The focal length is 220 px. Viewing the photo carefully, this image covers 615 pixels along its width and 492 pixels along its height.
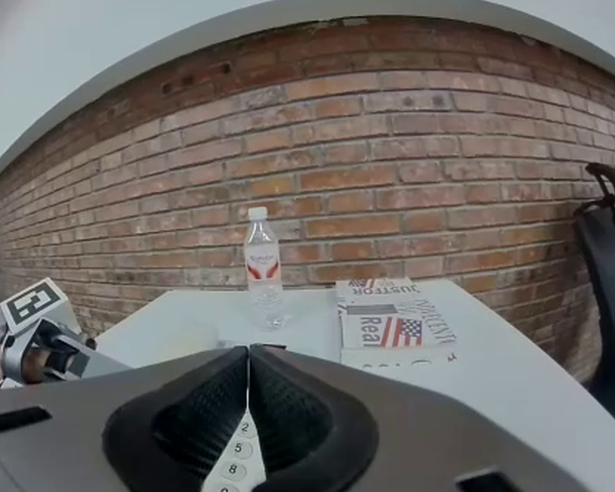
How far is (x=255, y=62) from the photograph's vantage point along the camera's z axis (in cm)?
48.1

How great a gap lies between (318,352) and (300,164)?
416 millimetres

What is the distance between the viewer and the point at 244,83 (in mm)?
494

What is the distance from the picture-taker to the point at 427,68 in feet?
1.577

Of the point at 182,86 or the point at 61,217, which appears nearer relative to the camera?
the point at 182,86

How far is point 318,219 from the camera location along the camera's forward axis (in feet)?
1.847

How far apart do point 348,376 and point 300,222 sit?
49.3 cm

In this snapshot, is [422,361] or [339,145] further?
[339,145]

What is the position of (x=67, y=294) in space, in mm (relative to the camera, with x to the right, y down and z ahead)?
(-1101, 253, 658)

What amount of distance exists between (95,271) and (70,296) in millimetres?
301

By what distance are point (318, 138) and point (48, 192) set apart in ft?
3.841

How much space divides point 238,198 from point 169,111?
350 millimetres

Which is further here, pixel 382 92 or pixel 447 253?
pixel 447 253

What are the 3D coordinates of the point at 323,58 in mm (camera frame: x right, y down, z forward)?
(65, -474, 480)

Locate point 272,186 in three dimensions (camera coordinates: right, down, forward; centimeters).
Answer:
(-8.4, -14.9, 54.9)

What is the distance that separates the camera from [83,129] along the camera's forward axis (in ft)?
1.660

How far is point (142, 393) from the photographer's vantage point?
2.07 inches

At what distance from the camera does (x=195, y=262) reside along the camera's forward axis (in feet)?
1.954

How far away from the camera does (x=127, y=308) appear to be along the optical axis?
644 millimetres

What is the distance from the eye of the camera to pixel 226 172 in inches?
21.37

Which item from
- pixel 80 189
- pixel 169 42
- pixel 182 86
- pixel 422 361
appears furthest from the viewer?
pixel 80 189

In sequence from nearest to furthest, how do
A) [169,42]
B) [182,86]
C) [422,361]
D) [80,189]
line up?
[422,361] < [169,42] < [182,86] < [80,189]

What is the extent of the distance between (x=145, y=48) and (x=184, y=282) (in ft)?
2.222
